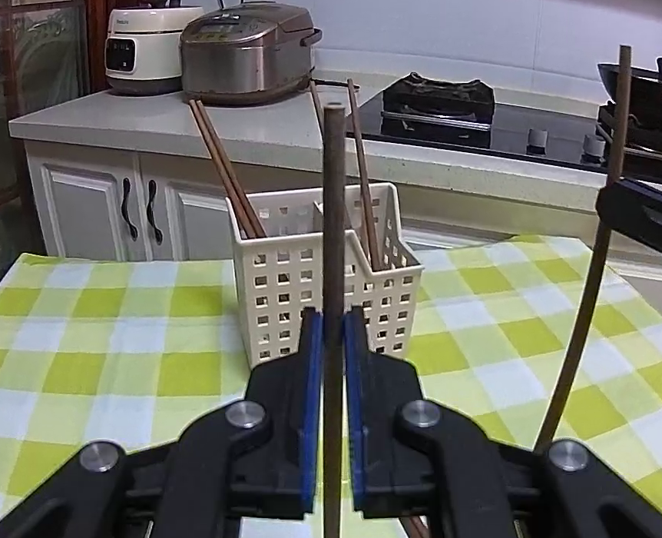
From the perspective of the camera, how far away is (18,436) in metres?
0.314

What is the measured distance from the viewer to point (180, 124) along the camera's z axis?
0.817 meters

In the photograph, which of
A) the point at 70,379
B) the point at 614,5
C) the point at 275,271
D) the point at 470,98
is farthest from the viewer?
the point at 614,5

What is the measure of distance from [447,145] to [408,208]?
11.8 cm

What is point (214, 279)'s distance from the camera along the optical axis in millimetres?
546

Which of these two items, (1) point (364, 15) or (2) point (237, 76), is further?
(1) point (364, 15)

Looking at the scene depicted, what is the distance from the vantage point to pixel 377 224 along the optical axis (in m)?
0.431

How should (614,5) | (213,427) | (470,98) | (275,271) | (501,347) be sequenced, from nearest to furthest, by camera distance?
1. (213,427)
2. (275,271)
3. (501,347)
4. (470,98)
5. (614,5)

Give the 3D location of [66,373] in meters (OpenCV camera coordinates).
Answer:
(-0.245, 0.105, 0.387)

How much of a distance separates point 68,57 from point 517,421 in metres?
1.499

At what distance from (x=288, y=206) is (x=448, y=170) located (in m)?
0.332

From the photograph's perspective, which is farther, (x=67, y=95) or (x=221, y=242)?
(x=67, y=95)

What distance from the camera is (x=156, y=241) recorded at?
925mm

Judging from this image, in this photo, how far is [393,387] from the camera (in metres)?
0.089

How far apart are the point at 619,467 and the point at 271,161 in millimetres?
628

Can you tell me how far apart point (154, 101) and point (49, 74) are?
476mm

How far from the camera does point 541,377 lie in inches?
16.18

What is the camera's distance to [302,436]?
0.077 meters

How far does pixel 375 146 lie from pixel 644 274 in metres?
0.490

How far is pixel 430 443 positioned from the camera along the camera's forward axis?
0.074 m

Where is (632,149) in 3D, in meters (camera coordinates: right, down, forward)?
(0.569, -0.207, 0.742)

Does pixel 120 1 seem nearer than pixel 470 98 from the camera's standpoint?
No

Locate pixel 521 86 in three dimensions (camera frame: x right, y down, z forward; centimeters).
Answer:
(49.0, -45.5, 108.0)
